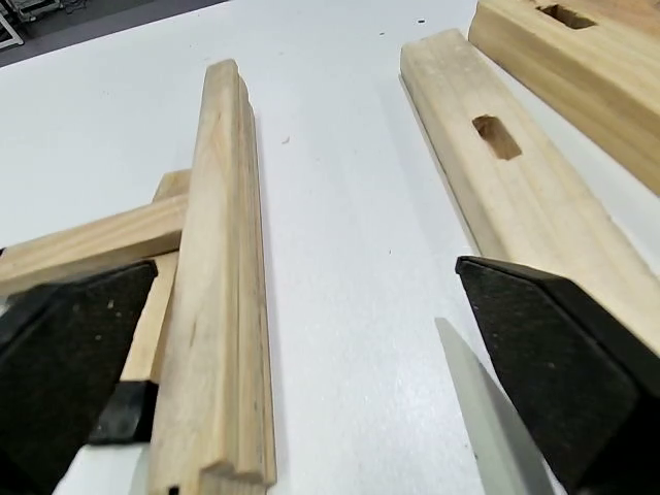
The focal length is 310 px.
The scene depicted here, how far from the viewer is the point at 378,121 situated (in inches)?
7.69

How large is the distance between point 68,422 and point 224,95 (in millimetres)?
165

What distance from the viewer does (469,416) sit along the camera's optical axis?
9.7 centimetres

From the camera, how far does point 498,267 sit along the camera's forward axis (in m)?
0.078

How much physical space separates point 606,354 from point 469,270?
0.038 metres

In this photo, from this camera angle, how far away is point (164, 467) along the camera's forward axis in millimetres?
74

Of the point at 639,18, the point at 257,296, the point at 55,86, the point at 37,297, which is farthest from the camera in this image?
the point at 55,86

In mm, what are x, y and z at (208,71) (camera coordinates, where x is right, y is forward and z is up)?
(-72, 194, 116)

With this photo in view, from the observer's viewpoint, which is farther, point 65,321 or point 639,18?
point 639,18

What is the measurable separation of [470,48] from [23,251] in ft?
0.846

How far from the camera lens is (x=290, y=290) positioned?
0.453ft

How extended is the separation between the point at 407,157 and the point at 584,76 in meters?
0.086

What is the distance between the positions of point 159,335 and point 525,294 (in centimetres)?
12.1

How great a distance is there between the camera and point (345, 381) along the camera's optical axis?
0.365 ft

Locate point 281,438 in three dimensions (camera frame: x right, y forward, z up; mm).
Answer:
(-15, 105, -60)

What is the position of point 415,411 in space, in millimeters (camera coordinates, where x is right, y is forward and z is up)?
(29, 101, -49)

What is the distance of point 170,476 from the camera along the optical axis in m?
0.072

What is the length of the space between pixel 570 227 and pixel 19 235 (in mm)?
282

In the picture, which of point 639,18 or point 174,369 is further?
point 639,18

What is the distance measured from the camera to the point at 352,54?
9.68 inches

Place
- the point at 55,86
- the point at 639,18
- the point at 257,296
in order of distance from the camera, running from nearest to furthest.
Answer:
the point at 257,296 → the point at 639,18 → the point at 55,86

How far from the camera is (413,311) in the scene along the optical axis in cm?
12.0

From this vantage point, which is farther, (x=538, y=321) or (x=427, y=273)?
(x=427, y=273)
